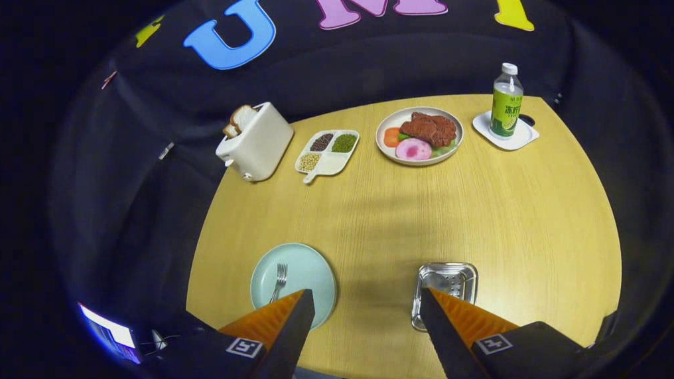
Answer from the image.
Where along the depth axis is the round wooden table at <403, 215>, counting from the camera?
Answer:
Its depth is about 375 millimeters.
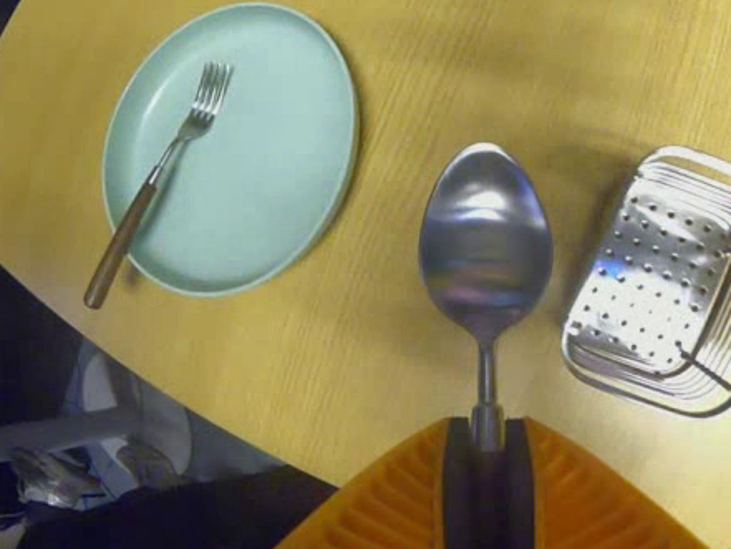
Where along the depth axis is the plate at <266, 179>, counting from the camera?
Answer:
Its depth is about 333 millimeters.
